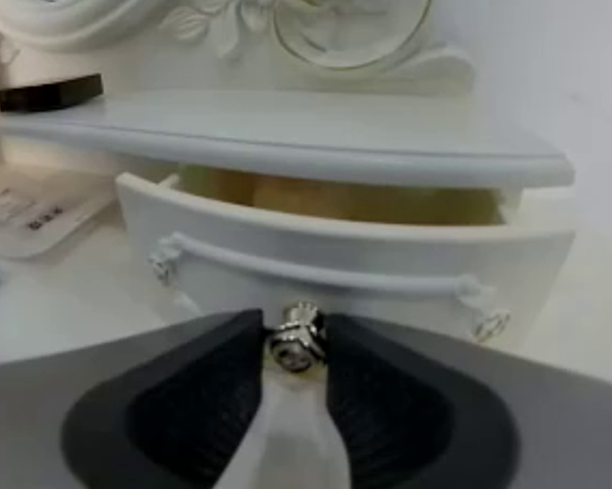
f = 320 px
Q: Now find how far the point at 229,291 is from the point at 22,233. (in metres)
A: 0.207 metres.
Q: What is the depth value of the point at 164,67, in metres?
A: 0.236 metres.
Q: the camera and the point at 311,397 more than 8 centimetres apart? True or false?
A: True.
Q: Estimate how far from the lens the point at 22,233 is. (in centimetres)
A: 21.0 centimetres.
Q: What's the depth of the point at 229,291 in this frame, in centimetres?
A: 12.8 centimetres.
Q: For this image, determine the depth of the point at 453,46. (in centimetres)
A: 18.5 centimetres.
